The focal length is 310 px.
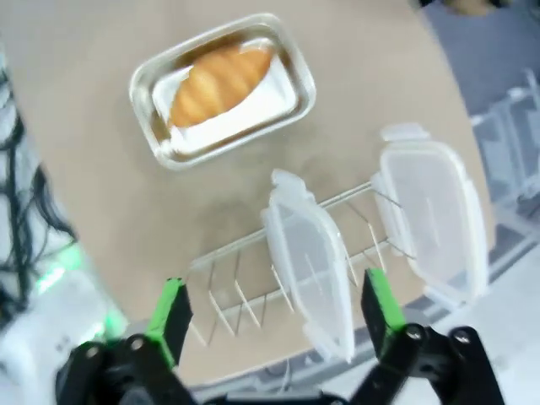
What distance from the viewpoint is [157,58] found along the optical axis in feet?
0.951

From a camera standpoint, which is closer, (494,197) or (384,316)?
(384,316)

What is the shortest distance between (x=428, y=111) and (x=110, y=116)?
431 mm

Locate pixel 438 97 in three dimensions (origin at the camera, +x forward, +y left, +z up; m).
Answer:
(0.370, -0.237, 0.159)

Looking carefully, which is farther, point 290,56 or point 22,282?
point 22,282

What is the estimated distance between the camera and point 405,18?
1.116 ft

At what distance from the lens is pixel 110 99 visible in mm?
349

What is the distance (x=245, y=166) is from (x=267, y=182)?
0.035 m

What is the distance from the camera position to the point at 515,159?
1.234 metres

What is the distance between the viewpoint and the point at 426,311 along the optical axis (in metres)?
1.523

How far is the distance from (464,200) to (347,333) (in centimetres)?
16.5

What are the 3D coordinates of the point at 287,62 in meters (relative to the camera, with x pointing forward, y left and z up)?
(0.339, -0.020, 0.175)

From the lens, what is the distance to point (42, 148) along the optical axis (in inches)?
14.08

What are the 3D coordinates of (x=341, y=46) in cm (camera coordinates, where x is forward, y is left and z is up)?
(34.9, -9.0, 20.8)

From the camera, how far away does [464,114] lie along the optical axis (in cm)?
37.7

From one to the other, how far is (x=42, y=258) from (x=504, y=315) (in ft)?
6.347

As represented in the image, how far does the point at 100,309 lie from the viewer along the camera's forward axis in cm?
54.6

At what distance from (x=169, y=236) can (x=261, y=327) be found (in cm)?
19.1

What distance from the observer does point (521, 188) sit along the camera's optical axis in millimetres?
1273

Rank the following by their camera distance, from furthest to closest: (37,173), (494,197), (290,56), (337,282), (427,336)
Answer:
(494,197) → (37,173) → (290,56) → (337,282) → (427,336)

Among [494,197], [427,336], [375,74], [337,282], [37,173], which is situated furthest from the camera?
[494,197]

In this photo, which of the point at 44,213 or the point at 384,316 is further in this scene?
the point at 44,213

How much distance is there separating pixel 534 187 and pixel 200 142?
1.836 m
